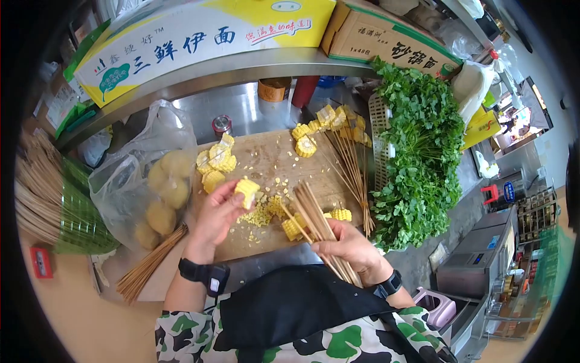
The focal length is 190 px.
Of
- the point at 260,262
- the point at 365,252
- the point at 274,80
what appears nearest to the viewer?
the point at 365,252

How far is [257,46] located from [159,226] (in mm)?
480

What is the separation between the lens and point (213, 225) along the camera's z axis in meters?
0.286

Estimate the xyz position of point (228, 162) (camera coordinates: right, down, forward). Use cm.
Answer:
(-17.4, -6.0, 44.4)

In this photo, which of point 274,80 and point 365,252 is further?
point 274,80

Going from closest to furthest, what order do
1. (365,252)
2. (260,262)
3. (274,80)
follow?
(365,252) < (260,262) < (274,80)

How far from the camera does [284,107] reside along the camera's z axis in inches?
25.23

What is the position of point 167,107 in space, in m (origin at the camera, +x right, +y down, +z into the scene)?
(-0.242, -0.147, 0.262)

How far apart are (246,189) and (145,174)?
0.384 metres

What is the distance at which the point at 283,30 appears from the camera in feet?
0.859

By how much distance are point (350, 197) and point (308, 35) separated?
0.449 meters

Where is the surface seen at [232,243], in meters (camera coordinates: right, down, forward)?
(-0.166, 0.146, 0.439)

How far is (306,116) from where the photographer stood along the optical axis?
64.3 cm

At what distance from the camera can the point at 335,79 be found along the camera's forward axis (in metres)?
0.694

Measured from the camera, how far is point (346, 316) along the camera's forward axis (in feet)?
0.585

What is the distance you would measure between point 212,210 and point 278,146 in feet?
0.998

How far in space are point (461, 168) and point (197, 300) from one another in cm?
158.2

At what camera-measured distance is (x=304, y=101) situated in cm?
60.3

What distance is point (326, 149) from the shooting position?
0.564 metres

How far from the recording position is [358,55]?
0.320 m

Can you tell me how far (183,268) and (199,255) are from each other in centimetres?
4.5

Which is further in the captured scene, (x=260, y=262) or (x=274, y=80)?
(x=274, y=80)
